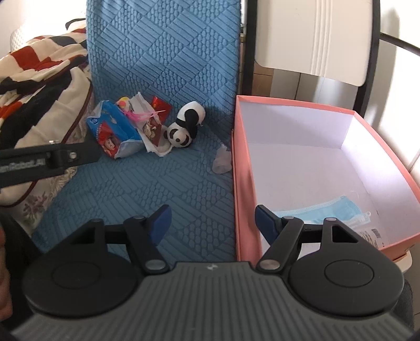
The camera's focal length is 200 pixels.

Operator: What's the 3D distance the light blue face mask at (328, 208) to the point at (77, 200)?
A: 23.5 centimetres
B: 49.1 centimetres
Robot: B
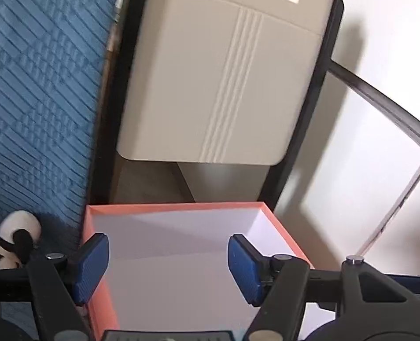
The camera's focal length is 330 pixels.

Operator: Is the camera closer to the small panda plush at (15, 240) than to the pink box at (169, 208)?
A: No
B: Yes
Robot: B
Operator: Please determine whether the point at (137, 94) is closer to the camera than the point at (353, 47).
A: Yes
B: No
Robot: A
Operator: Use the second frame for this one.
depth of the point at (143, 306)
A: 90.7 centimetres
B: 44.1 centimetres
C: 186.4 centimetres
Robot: B
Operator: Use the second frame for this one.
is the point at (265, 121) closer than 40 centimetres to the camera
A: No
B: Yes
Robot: A
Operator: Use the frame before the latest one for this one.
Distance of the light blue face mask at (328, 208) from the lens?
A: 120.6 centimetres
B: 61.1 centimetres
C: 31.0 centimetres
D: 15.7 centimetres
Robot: C
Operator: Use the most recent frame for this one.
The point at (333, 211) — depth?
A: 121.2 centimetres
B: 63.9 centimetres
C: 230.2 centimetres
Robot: B
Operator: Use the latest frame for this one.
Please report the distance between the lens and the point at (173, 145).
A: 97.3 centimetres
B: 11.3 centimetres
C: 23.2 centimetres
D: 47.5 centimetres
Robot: D
